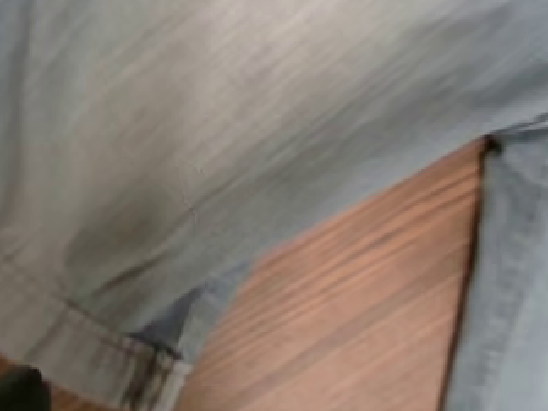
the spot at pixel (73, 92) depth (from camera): 26.3 cm
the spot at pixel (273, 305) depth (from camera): 30.4 cm
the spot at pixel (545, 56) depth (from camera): 30.2 cm
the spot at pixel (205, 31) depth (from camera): 26.8 cm
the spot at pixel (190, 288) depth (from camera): 29.3 cm
